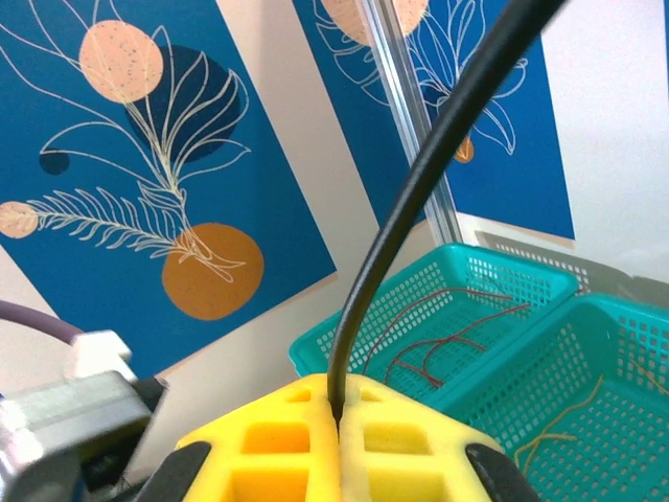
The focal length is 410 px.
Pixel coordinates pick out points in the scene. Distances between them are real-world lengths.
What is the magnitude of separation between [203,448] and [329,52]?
68.8 cm

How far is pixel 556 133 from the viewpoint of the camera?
1.634 feet

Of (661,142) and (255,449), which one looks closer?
(255,449)

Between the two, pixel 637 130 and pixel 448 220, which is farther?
pixel 448 220

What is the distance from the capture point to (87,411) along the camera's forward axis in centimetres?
12.2

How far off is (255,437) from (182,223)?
60.8cm

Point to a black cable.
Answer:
(418, 178)

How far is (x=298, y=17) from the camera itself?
62.6cm

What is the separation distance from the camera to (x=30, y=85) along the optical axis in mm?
524

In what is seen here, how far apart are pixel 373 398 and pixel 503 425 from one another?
44.7 centimetres

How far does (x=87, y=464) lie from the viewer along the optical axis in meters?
0.123

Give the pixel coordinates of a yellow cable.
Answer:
(568, 413)

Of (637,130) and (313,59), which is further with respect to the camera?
(313,59)

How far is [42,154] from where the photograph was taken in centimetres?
54.6

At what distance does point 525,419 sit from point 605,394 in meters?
0.104

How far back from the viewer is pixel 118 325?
0.633 metres

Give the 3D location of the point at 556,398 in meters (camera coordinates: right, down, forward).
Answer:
(0.262, 0.173, 0.475)

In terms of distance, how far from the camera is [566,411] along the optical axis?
47.3 centimetres

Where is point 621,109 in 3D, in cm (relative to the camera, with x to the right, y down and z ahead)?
(29.6, -14.5, 41.6)
